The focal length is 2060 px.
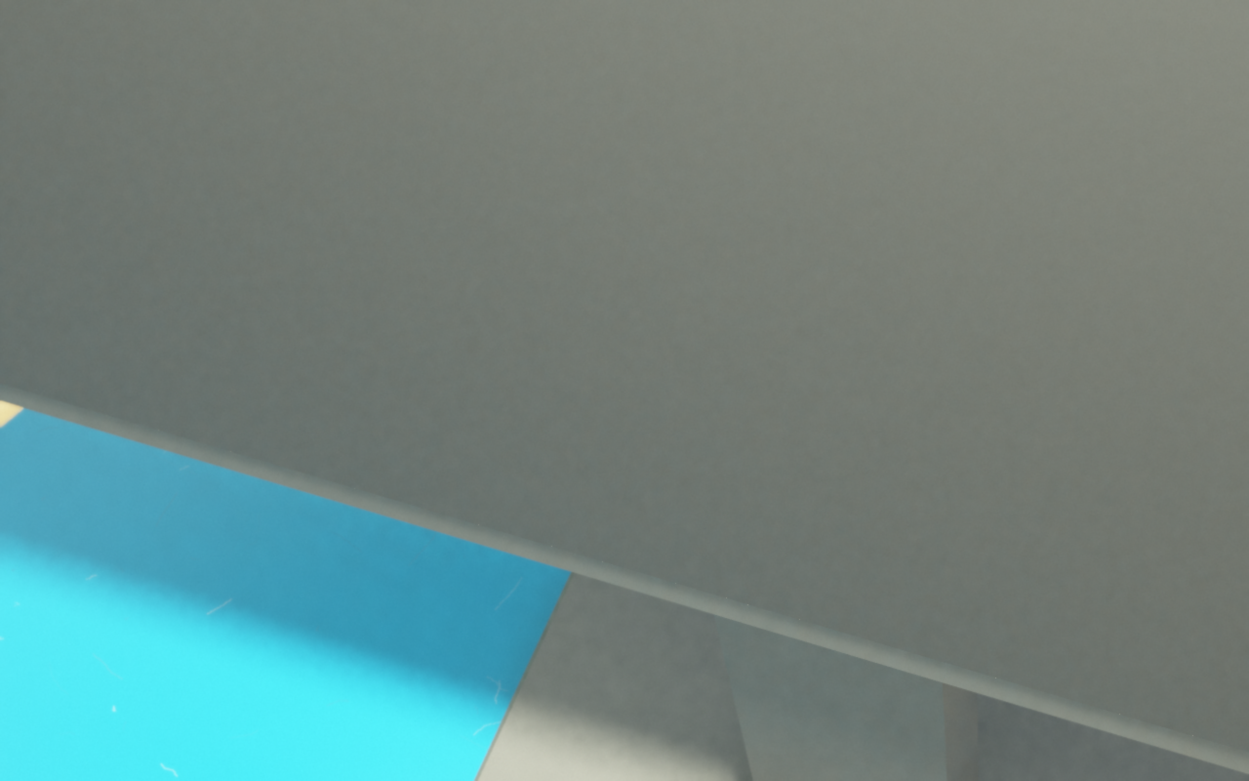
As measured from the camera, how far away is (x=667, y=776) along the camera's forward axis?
58.6 cm

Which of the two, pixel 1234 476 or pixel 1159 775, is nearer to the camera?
pixel 1234 476

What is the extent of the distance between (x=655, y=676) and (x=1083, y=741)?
12.3cm

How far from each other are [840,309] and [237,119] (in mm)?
111

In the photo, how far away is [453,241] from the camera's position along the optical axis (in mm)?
367

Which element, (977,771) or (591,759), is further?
(591,759)

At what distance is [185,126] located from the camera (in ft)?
1.21

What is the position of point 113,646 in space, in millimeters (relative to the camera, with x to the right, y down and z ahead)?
(-161, 81, 649)

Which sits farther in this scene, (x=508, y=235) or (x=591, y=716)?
(x=591, y=716)

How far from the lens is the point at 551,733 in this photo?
59.9cm

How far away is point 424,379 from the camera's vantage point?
41.5 cm

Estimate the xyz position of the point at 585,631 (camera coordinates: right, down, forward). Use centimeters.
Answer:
(-1.2, 7.2, 61.6)

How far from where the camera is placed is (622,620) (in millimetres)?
616

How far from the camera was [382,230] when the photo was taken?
37.3cm

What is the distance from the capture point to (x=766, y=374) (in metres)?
0.36

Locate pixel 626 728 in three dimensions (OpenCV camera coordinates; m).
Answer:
(0.001, 0.098, 0.596)

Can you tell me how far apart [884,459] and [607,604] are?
26.0 cm

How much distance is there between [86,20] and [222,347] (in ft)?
0.33

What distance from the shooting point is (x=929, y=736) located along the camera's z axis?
0.49m

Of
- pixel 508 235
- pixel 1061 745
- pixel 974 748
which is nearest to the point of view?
pixel 508 235

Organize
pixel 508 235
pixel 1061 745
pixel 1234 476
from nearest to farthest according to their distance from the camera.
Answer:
pixel 1234 476, pixel 508 235, pixel 1061 745

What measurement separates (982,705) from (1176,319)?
29.8 cm

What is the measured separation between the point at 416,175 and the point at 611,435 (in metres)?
0.08
